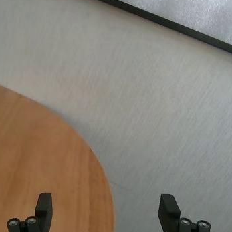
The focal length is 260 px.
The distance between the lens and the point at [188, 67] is 50.7 centimeters.
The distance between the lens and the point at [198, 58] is 50.0 centimeters.
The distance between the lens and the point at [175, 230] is 13.8 centimeters.
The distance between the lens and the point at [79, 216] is 33.3 centimeters.
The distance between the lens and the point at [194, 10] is 45.4 centimeters.
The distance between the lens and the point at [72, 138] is 50.0 centimeters.
